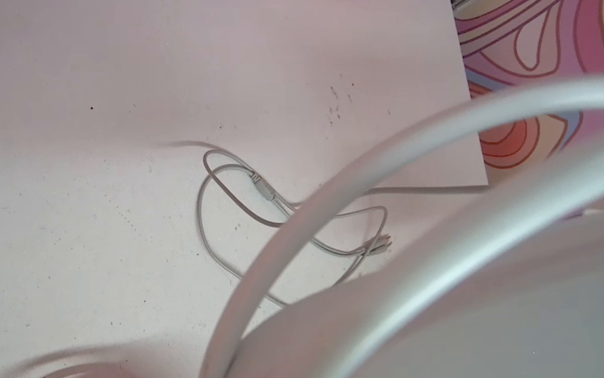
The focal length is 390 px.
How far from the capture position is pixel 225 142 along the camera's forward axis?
1.439 feet

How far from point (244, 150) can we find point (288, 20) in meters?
0.184

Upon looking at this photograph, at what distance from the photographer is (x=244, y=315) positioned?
0.091 metres

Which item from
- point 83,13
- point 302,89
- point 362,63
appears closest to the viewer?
point 83,13

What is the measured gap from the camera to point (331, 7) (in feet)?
1.926

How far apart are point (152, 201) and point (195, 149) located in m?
0.074

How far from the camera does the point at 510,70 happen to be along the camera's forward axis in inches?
30.77

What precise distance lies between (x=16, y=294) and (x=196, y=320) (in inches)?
6.69

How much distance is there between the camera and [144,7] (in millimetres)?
405

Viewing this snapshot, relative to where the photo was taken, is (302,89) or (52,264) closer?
(52,264)

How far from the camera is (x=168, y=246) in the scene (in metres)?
0.374

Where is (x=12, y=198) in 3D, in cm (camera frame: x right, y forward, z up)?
(-24.7, 29.1, -0.6)

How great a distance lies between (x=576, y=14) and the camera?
2.337ft

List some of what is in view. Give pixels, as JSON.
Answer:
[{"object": "white headphones", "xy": [461, 340]}, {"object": "looped grey cable", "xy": [261, 186]}]

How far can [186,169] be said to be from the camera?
0.402 meters

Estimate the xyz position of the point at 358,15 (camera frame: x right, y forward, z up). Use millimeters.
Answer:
(70, 617, 228)

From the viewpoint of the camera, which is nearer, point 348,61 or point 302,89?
point 302,89
